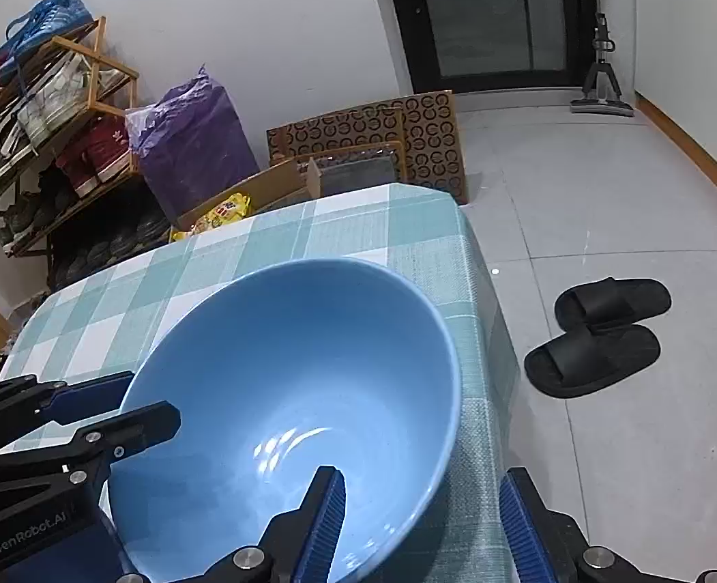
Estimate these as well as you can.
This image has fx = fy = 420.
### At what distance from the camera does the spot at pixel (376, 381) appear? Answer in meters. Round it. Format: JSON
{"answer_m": 0.21}

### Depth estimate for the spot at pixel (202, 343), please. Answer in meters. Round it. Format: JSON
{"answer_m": 0.22}

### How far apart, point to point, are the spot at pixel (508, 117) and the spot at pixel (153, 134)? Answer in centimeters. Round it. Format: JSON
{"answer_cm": 130}

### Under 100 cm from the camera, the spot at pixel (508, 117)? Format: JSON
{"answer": false}

